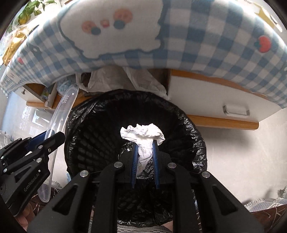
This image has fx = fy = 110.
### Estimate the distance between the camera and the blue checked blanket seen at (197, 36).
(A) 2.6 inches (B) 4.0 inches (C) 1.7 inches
A

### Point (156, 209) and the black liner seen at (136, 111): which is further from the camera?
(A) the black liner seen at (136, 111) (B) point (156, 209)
A

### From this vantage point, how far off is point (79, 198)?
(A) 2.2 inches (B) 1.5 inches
B

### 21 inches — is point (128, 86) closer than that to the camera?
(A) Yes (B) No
A

